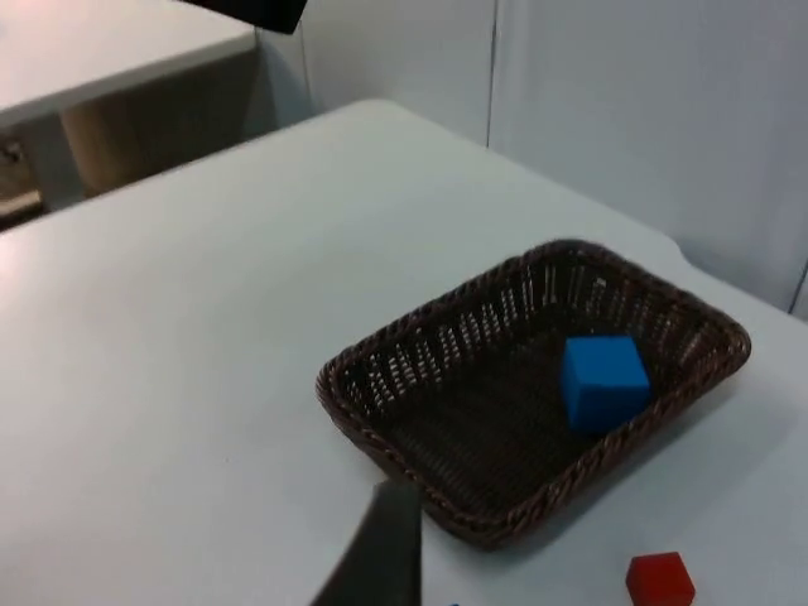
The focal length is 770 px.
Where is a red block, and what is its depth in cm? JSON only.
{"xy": [658, 583], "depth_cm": 46.5}
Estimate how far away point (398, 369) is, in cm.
59.2
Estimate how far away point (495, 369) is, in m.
0.634
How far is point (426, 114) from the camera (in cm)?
100.9
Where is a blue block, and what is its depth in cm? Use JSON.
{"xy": [604, 380], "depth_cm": 54.4}
